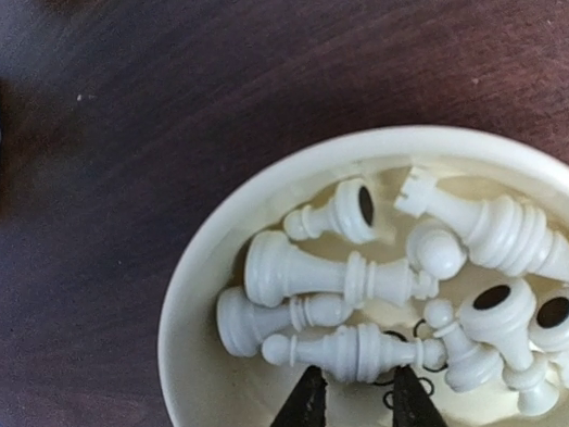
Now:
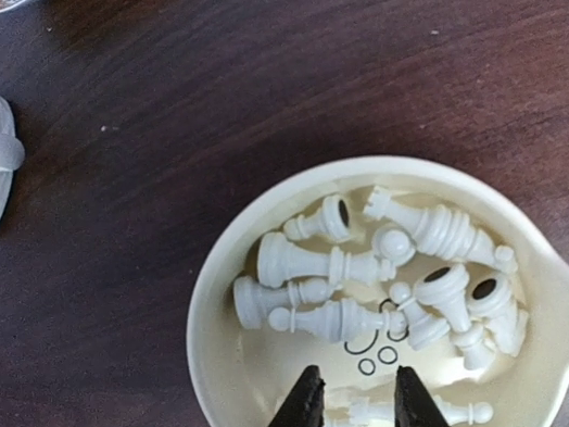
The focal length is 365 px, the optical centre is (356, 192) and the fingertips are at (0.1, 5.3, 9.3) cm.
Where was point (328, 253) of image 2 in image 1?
[344, 262]
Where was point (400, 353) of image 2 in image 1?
[435, 388]
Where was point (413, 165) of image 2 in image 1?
[467, 141]
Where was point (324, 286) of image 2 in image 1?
[338, 305]
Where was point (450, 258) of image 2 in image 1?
[516, 274]
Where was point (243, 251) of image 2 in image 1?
[229, 255]
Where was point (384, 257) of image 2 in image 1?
[423, 268]
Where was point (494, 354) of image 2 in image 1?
[557, 391]
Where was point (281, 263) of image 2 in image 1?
[278, 275]
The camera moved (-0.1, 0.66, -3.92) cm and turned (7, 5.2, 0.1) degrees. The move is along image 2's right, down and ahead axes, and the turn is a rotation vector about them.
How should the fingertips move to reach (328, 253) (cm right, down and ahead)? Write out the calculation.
Same point in image 1: (344, 262)
Lens distortion: small
Without the rotation = (344, 262) rotated by (-7, -5.2, -0.1) degrees = (310, 310)
Parallax in y = 310 − 253 = 57 px
Pixels from centre = 310 − 192 = 118 px
Depth = (focal length × move down − pixels from centre × move ahead) / parallax = (365 × 0.66 − 118 × (-3.92)) / 57 = (240.9 − (-462.56)) / 57 = 703.46 / 57 = 12.3 cm
Right of the camera = (x − centre x) × depth / focal length = (328 − 356) × 12.3 / 365 = -0.9 cm
Down from the camera = (y − centre y) × depth / focal length = (253 − 192) × 12.3 / 365 = 2.1 cm
From the fingertips = (right, down, depth) − fingertips = (-0.9, 2.1, 12.3) − (0.1, 5.3, 9.3) = (-1.0, -3.2, 3.0) cm
Between the fingers? no
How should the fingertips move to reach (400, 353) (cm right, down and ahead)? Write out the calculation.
Same point in image 1: (435, 388)
Lens distortion: large, but it mostly cancels out here
Without the rotation = (435, 388) rotated by (-7, -5.2, -0.1) degrees = (406, 446)
Parallax in y = 446 − 353 = 93 px
Pixels from centre = 446 − 192 = 254 px
Depth = (focal length × move down − pixels from centre × move ahead) / parallax = (365 × 0.66 − 254 × (-3.92)) / 93 = (240.9 − (-995.68)) / 93 = 1236.58 / 93 = 13.3 cm
Right of the camera ≈ 1.7 cm
Down from the camera ≈ 6.3 cm
From the fingertips = (right, down, depth) − fingertips = (1.7, 6.3, 13.3) − (0.1, 5.3, 9.3) = (1.6, 1.0, 4.0) cm
Between the fingers? no
